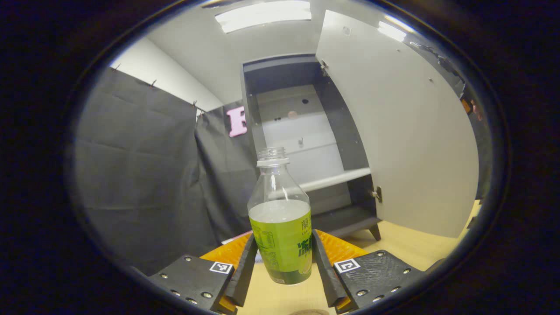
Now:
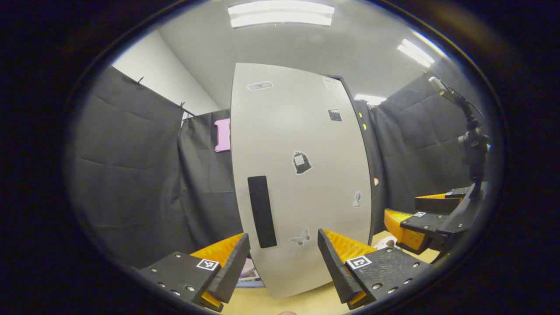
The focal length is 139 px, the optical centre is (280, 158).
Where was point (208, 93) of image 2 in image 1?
[215, 96]
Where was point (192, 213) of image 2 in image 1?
[211, 193]
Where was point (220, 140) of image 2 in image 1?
[234, 127]
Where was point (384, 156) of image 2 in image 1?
hidden
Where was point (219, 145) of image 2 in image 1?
[233, 131]
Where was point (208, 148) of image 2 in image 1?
[223, 135]
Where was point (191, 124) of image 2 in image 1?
[205, 118]
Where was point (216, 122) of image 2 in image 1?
[228, 112]
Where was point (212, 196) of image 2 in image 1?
[230, 174]
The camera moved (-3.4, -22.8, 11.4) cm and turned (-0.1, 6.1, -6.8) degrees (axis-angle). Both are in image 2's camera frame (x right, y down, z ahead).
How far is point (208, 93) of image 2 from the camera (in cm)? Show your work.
Same point in image 1: (215, 96)
Lens distortion: too large to triangulate
Estimated depth ~ 235.4 cm
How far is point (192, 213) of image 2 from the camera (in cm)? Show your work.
Same point in image 1: (211, 193)
Lens distortion: too large to triangulate
Estimated depth ~ 85.5 cm
